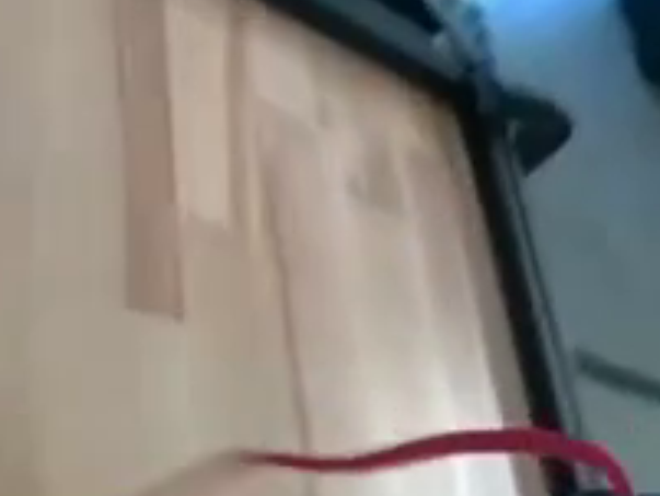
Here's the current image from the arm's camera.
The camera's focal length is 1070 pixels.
What distance separates the spot at pixel (4, 60) from the camera?
(1) 4.216m
(2) 0.422m
(3) 0.909m
(4) 1.957m

(2)

What depth does the camera see the spot at pixel (73, 405) at?
(1) 1.137m
(2) 0.634m
(3) 0.353m
(4) 0.197m

(3)

Check whether the spot at pixel (444, 349) lies at a greater depth than the spot at pixel (123, 293).
(1) No
(2) Yes

(2)

closer one? the spot at pixel (126, 379) / the spot at pixel (435, 31)
(1) the spot at pixel (435, 31)
(2) the spot at pixel (126, 379)

(2)

